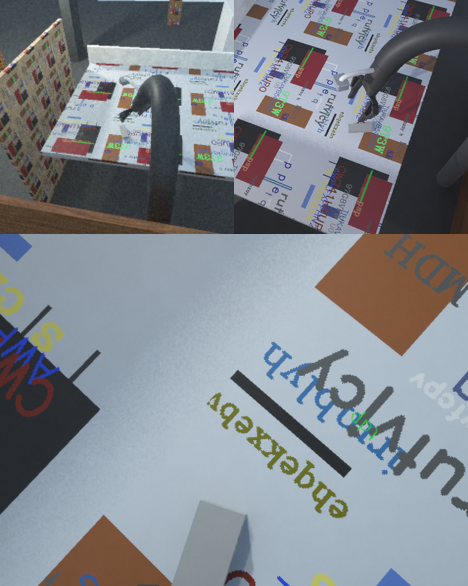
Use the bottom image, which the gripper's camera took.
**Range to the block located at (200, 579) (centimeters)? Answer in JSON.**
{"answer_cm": 21.3}

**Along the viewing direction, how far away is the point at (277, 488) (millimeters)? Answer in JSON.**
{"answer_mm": 234}

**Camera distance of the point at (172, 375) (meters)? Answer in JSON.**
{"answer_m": 0.255}

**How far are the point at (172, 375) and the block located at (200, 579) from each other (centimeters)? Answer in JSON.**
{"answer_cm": 12.4}

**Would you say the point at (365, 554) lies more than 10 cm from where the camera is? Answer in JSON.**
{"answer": true}

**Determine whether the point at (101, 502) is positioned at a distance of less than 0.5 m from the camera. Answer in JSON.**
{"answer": true}

